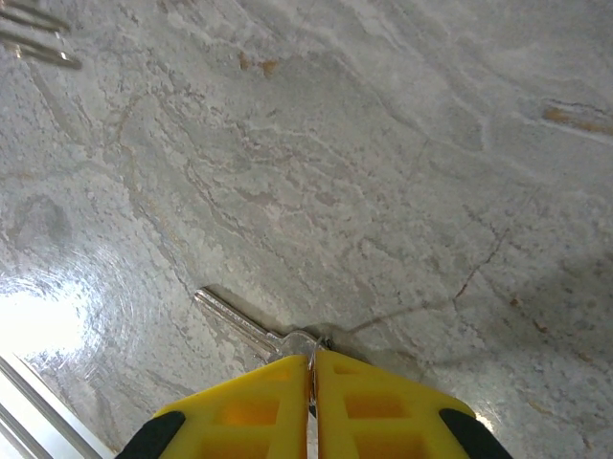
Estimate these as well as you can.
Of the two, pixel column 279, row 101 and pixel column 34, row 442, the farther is pixel column 34, row 442.
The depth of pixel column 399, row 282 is 96 millimetres.
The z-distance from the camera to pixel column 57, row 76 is 127 millimetres.
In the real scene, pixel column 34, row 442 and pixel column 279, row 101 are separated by 210 millimetres, point to point.
